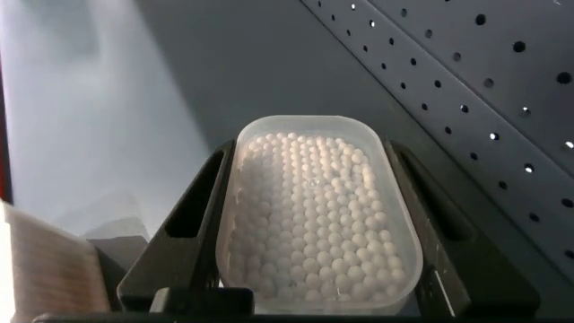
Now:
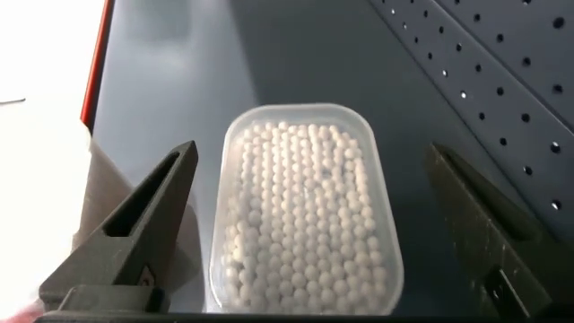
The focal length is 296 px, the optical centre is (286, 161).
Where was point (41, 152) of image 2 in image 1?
out of view
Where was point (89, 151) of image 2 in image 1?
[6, 222]
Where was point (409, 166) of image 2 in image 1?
hidden
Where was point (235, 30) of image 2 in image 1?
[149, 34]
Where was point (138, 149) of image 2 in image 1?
[70, 188]
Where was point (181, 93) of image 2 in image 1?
[105, 117]
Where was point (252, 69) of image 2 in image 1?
[176, 76]
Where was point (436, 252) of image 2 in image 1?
hidden
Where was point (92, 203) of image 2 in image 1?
[24, 276]
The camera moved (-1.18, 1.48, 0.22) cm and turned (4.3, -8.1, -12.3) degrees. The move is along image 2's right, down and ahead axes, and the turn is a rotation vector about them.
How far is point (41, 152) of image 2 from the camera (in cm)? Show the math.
Match in image 1: out of view, so can't triangulate
Depth by eye ≈ 11.8 cm
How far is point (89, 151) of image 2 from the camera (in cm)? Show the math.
Match in image 1: (6, 222)
Lens distortion: small
Corrected for the turn = (6, 222) rotated by (-4.3, 8.1, 12.3) degrees = (66, 186)
Disparity in y = 186 - 151 = 35 px
Pixels from centre = 186 - 161 = 25 px
Depth = (focal length · move down - pixels from centre · move ahead) / disparity = (296 · 1.48 - 25 · 0.22) / 35 = (438.08 - 5.5) / 35 = 432.58 / 35 = 12.4 cm
